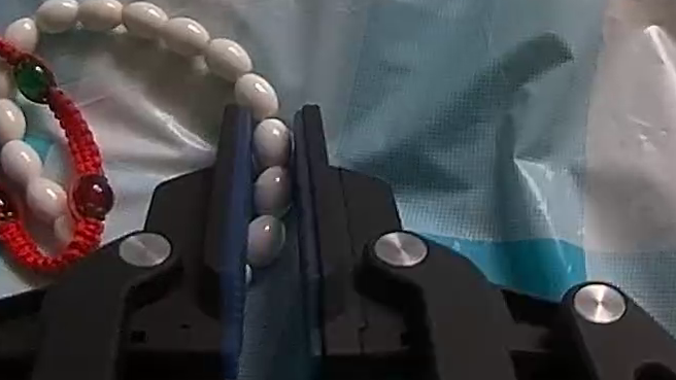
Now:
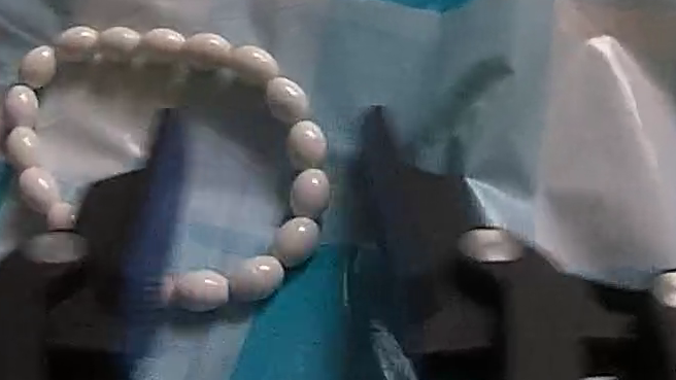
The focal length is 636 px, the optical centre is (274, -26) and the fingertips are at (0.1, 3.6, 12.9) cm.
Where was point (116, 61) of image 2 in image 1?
[142, 38]
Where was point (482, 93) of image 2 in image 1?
[534, 76]
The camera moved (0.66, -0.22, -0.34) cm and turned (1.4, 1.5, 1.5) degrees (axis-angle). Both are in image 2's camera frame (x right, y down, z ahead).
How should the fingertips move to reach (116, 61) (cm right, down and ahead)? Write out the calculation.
Match in image 1: (142, 38)
Lens distortion: too large to triangulate
Depth by eye ≈ 13.5 cm
Right of the camera = (x - centre x) * depth / focal length = (116 - 274) * 13.5 / 636 = -3.4 cm
Down from the camera = (y - centre y) * depth / focal length = (61 - (-26)) * 13.5 / 636 = 1.8 cm
Offset = (right, down, depth) - fingertips = (-3.4, 1.8, 13.5) - (0.1, 3.6, 12.9) = (-3.5, -1.8, 0.6) cm
Would the fingertips close on that exact spot? maybe
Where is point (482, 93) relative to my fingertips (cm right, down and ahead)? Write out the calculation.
Match in image 1: (534, 76)
Lens distortion: too large to triangulate
Depth by eye ≈ 11.9 cm
Right of the camera ≈ 4.1 cm
Down from the camera ≈ 2.3 cm
Offset = (right, down, depth) - fingertips = (4.1, 2.3, 11.9) - (0.1, 3.6, 12.9) = (4.0, -1.3, -1.0) cm
Would the fingertips close on that exact spot? maybe
